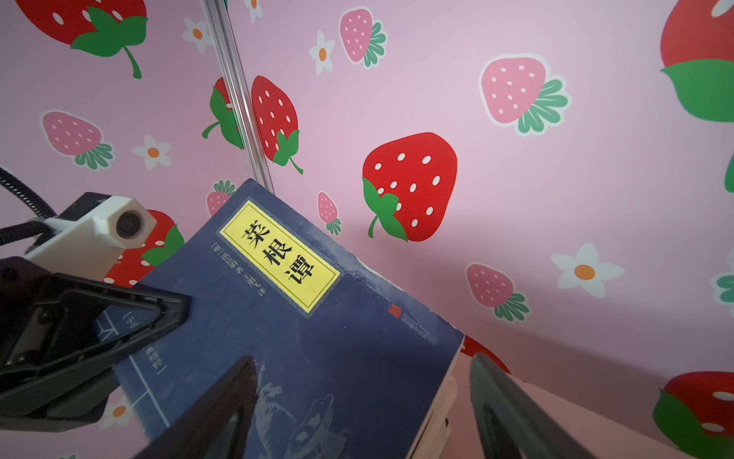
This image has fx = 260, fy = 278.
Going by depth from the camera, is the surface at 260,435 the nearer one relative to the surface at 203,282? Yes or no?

Yes.

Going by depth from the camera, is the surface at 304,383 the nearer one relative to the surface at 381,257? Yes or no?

Yes.

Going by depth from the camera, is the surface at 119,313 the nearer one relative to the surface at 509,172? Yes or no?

Yes.

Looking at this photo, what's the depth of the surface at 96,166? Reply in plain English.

By my estimate, the surface at 96,166 is 0.461 m from the camera.

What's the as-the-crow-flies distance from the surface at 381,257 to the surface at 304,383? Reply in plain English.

The surface at 381,257 and the surface at 304,383 sit about 0.388 m from each other.

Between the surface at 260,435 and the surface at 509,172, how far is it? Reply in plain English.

The Euclidean distance from the surface at 509,172 to the surface at 260,435 measures 0.340 m.

